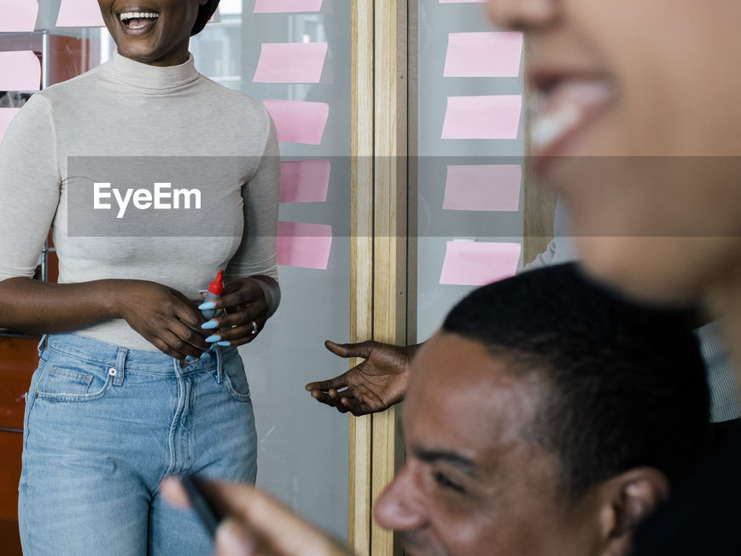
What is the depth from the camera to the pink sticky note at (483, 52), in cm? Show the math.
Opposite edges: (445, 54), (521, 54)
True size across the line of sight ≈ 16.3 cm
Size in pixels = 521 - 445 = 76 px
Focal length ≈ 960 px
Distance from the camera = focal length * true size / size in pixels = 960 * 16.3 / 76 = 205.9 cm
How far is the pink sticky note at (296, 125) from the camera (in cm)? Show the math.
Opposite edges: (264, 105), (329, 111)
True size across the line of sight ≈ 14.7 cm
Size in pixels = sqrt((329 - 264)^2 + (111 - 105)^2) = 65 px
Distance from the camera = focal length * true size / size in pixels = 960 * 14.7 / 65 = 217.1 cm
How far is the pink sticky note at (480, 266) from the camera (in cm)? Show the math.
Opposite edges: (443, 261), (518, 265)
True size across the line of sight ≈ 16.3 cm
Size in pixels = sqrt((518 - 443)^2 + (265 - 261)^2) = 75 px
Distance from the camera = focal length * true size / size in pixels = 960 * 16.3 / 75 = 208.6 cm
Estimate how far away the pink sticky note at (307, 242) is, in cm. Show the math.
Opposite edges: (277, 245), (331, 245)
True size across the line of sight ≈ 12.3 cm
Size in pixels = 331 - 277 = 54 px
Distance from the camera = focal length * true size / size in pixels = 960 * 12.3 / 54 = 218.7 cm
